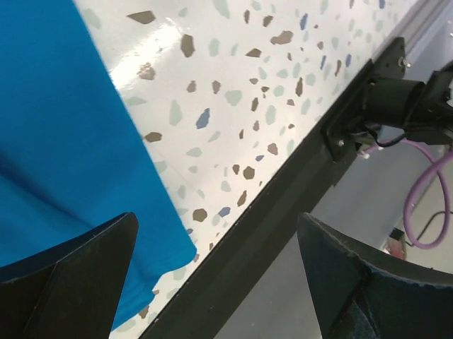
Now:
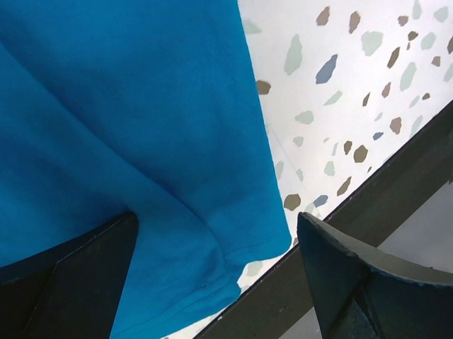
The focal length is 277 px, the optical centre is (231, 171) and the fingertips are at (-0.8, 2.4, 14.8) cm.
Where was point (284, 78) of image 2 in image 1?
[171, 128]
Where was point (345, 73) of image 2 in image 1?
[219, 119]
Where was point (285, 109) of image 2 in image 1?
[177, 148]
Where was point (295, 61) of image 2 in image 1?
[177, 116]
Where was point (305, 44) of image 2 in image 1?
[182, 105]
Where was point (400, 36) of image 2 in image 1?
[255, 90]
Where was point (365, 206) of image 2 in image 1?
[265, 212]
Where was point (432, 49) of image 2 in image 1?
[284, 95]
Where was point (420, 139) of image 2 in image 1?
[297, 156]
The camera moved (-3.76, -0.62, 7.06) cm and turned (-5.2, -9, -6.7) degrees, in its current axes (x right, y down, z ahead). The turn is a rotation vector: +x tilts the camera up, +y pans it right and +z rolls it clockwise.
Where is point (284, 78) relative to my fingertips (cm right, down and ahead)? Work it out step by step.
Match in image 1: (171, 128)
Lens distortion: small
Corrected for the turn = (171, 128) rotated by (5.2, 9, 6.7) degrees = (221, 99)
Shift in x = 221 − 284 = -63 px
Pixels from centre = 221 − 231 = -10 px
Depth = (focal length × move right − pixels from centre × move ahead) / shift = (277 × (-3.76) − (-10) × 7.06) / (-63) = (-1041.52 − (-70.6)) / (-63) = -970.92 / (-63) = 15.4 cm
Right of the camera = (x − centre x) × depth / focal length = (284 − 231) × 15.4 / 277 = 2.9 cm
Down from the camera = (y − centre y) × depth / focal length = (78 − 171) × 15.4 / 277 = -5.2 cm
Offset = (right, down, depth) − fingertips = (2.9, -5.2, 15.4) − (-0.8, 2.4, 14.8) = (3.7, -7.6, 0.6) cm
Between the fingers? no
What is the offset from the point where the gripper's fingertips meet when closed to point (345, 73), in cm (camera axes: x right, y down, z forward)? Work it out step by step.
Match in image 1: (219, 119)
Lens distortion: small
Corrected for the turn = (219, 119) rotated by (5.2, 9, 6.7) degrees = (271, 93)
Shift in x = 271 − 345 = -74 px
Pixels from centre = 271 − 231 = 40 px
Depth = (focal length × move right − pixels from centre × move ahead) / shift = (277 × (-3.76) − 40 × 7.06) / (-74) = (-1041.52 − 282.4) / (-74) = -1323.92 / (-74) = 17.9 cm
Right of the camera = (x − centre x) × depth / focal length = (345 − 231) × 17.9 / 277 = 7.4 cm
Down from the camera = (y − centre y) × depth / focal length = (73 − 171) × 17.9 / 277 = -6.3 cm
Offset = (right, down, depth) − fingertips = (7.4, -6.3, 17.9) − (-0.8, 2.4, 14.8) = (8.2, -8.7, 3.1) cm
Between the fingers? no
